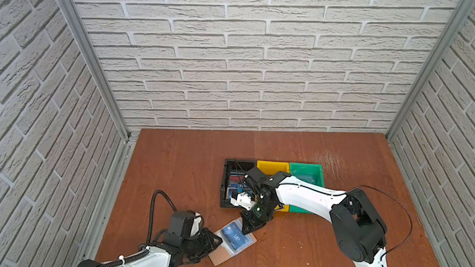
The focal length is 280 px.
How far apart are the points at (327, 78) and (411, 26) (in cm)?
31.1
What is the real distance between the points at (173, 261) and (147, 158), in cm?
59.7
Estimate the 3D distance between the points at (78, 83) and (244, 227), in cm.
72.9
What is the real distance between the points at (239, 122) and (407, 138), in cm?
72.4
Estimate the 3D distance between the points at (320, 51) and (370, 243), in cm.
70.6
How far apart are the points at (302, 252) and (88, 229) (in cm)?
75.5
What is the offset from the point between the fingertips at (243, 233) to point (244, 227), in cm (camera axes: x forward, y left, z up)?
-1.7, -0.1, 2.2
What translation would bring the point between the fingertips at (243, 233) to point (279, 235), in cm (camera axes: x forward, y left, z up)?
2.8, -12.4, -1.5
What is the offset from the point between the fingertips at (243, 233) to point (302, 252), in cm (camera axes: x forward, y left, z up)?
-0.7, -19.5, -6.2
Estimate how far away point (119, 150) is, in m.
1.228
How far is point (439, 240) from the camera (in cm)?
96.5
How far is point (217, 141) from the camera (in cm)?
122.6
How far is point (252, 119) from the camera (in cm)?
123.0
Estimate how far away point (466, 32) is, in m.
0.868
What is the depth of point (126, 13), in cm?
88.4
